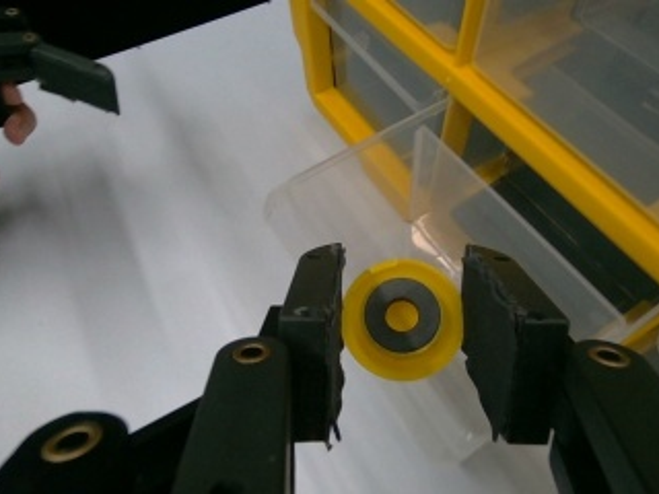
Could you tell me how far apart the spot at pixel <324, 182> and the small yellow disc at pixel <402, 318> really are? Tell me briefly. It comes to 11.4 cm.
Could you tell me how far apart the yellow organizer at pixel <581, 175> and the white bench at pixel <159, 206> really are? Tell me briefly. It comes to 25.8 cm.
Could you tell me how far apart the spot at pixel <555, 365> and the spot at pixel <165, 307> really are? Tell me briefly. It comes to 24.3 cm.
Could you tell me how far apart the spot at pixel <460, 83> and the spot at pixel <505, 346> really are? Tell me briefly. It comes to 14.3 cm.
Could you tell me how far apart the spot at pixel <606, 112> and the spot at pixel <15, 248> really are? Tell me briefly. It comes to 33.8 cm.
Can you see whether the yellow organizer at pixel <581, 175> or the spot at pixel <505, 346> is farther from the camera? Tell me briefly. The yellow organizer at pixel <581, 175>.
